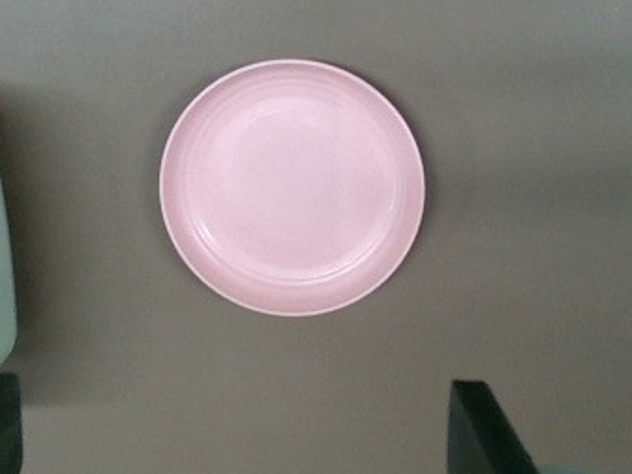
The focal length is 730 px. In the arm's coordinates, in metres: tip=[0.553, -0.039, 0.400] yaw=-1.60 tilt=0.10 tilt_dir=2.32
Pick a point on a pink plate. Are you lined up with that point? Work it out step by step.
Pink plate: pixel (289, 175)
Spot straight below the gripper: (306, 142)
Offset right in the picture: about -0.013 m
Offset up in the picture: about -0.025 m
Picture right, in the arm's axes = (cos(yaw), sin(yaw)) = (cos(-1.60), sin(-1.60)) = (-0.029, -1.000)
Picture up, in the arm's axes = (-sin(yaw), cos(yaw)) = (1.000, -0.029)
Move = offset right * picture right + offset up * picture up = -0.013 * (-0.029, -1.000) + (-0.025) * (1.000, -0.029) = (-0.025, 0.014) m
Goal = tip + move = (0.553, -0.039) + (-0.025, 0.014) = (0.528, -0.025) m
Length of the move = sqrt((-0.025)^2 + 0.014^2) = 0.029 m
Lined up (within 0.02 m)? 0.029 >= 0.02, so no
